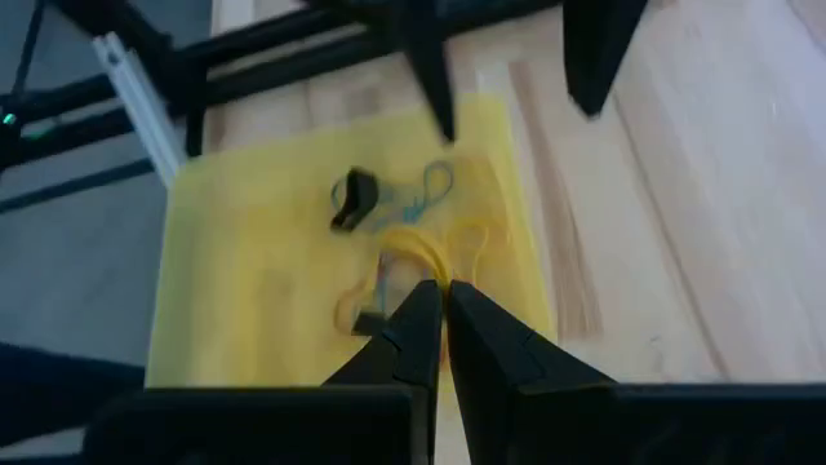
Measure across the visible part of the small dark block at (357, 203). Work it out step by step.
Physical size ≈ 5.1 cm
Edge pixels: (348, 232), (367, 171)
Apparent size = √((367 - 348)² + (232 - 171)²) = 64 px
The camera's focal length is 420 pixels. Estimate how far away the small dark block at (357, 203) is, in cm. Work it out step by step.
Distance = focal length × physical size / apparent size = 420 × 5.1 / 64 = 33.5 cm
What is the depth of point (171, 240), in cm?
34.8
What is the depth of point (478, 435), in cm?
7.8
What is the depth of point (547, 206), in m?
0.313
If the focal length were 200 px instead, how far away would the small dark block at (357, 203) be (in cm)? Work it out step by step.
Distance = focal length × physical size / apparent size = 200 × 5.1 / 64 = 15.9 cm
